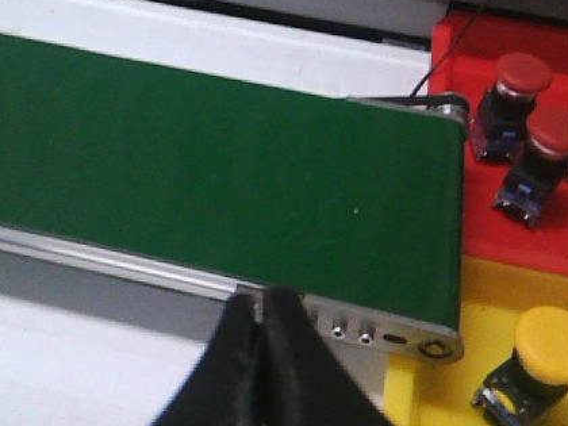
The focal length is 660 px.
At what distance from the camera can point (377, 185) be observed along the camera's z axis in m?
0.383

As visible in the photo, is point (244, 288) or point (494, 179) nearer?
point (244, 288)

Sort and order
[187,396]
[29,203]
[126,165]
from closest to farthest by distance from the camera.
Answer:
[187,396] < [29,203] < [126,165]

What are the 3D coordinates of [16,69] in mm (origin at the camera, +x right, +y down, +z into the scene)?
(-174, -93, 423)

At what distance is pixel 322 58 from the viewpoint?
565 mm

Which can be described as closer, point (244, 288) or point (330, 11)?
point (244, 288)

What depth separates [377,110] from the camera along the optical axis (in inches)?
16.63

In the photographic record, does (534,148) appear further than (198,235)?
Yes

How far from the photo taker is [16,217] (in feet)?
1.144

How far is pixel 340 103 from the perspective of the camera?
42.3 centimetres

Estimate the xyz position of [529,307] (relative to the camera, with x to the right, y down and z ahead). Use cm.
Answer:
(14.7, 5.6, 41.6)

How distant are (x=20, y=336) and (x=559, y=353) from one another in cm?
28.3

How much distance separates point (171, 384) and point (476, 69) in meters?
0.367

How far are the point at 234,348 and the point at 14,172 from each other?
1.027ft

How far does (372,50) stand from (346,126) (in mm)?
191

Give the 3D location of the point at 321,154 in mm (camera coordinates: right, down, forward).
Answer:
(22, -35, 395)

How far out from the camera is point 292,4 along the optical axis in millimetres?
584

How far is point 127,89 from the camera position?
418 millimetres

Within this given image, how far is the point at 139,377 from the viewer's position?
375mm

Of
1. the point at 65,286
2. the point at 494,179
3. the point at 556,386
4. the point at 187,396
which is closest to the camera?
the point at 187,396

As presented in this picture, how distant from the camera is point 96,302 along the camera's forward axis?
40.2cm

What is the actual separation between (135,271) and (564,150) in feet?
0.857
